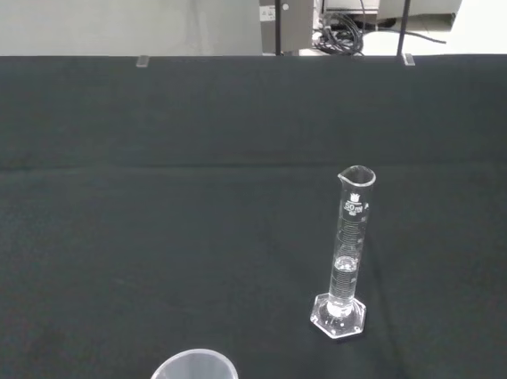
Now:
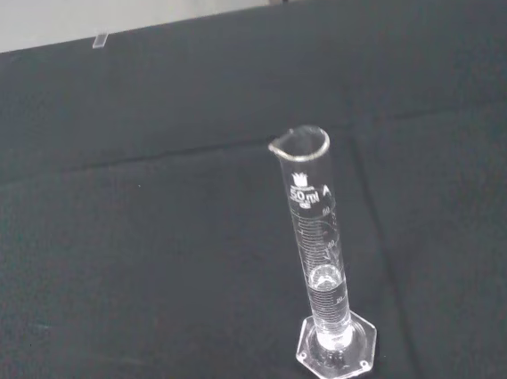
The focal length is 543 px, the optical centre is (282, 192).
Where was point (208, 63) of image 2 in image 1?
[237, 97]
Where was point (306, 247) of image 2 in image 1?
[343, 240]
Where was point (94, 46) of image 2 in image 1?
[137, 65]
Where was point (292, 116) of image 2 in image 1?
[306, 150]
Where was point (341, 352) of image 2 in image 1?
[342, 319]
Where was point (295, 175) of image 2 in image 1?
[352, 194]
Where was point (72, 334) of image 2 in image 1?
[143, 287]
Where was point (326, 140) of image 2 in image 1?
[374, 176]
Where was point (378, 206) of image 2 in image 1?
[369, 227]
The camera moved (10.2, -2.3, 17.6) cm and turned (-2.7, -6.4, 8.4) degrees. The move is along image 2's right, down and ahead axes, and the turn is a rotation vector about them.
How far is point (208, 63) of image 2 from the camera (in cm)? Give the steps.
In image 1: (237, 97)
Lens distortion: small
Without the rotation = (237, 97) rotated by (2.7, 6.4, -8.4) degrees = (282, 74)
Parallax in x = 282 - 208 = 74 px
Pixels from centre = 282 - 282 = 0 px
Depth = (focal length * move right - pixels from centre * move ahead) / parallax = (543 * 10.2 - 0 * 17.6) / 74 = (5538.6 - 0) / 74 = 5538.6 / 74 = 74.8 cm
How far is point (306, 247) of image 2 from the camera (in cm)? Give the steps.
In image 1: (343, 240)
Lens distortion: small
Without the rotation = (343, 240) rotated by (2.7, 6.4, -8.4) degrees = (410, 201)
Parallax in x = 410 - 306 = 104 px
Pixels from centre = 410 - 282 = 128 px
Depth = (focal length * move right - pixels from centre * move ahead) / parallax = (543 * 10.2 - 128 * 17.6) / 104 = (5538.6 - 2252.8) / 104 = 3285.8 / 104 = 31.6 cm
